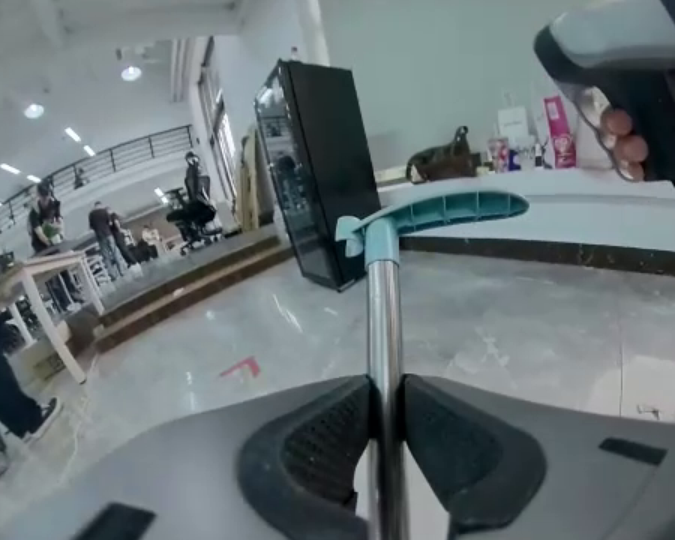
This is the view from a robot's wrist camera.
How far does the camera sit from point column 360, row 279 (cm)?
115.1cm
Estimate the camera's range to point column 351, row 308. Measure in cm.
91.7cm
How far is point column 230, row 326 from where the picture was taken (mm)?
1110mm
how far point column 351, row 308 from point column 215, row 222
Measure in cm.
316.3cm
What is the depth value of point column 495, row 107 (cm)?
76.4cm
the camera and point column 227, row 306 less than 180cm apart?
yep
